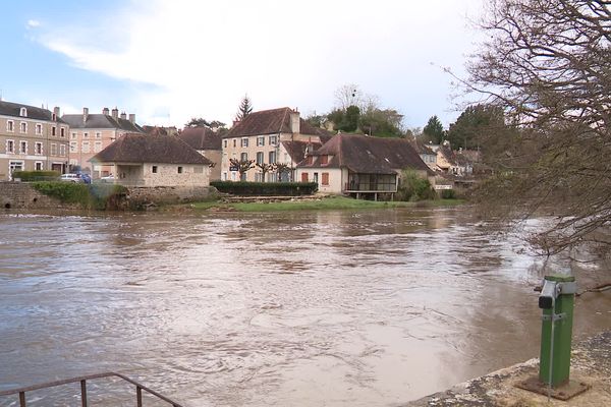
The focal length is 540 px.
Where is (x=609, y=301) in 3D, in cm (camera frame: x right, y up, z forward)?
(648, -209, 1148)

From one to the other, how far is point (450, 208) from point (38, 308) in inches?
1606

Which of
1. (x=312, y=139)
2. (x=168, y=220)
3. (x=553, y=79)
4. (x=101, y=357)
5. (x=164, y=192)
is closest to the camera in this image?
(x=101, y=357)

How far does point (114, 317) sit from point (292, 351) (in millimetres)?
3873

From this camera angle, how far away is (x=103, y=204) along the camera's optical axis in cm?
3931

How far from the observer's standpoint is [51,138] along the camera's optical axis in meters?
61.8

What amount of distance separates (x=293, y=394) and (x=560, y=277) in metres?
3.66

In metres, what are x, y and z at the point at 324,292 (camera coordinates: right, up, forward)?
(0.44, -2.09, 12.63)

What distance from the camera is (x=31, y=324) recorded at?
31.7 feet

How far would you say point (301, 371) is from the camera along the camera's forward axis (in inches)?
297

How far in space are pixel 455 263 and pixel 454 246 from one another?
4454mm

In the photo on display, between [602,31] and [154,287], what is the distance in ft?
34.8

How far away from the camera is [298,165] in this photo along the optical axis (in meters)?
52.2

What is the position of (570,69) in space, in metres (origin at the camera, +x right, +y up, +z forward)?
(4.35, 2.20, 8.84)

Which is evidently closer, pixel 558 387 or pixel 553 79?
pixel 558 387

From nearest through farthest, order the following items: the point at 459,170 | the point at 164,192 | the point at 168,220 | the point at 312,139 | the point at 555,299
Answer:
the point at 555,299
the point at 168,220
the point at 164,192
the point at 312,139
the point at 459,170

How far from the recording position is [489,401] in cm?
427

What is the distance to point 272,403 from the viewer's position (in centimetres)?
650

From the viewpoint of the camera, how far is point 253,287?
43.1 feet

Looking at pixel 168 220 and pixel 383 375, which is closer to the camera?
pixel 383 375

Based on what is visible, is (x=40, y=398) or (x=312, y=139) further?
(x=312, y=139)

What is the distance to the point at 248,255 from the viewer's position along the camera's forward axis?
18.5 m

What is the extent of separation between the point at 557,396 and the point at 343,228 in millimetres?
24177
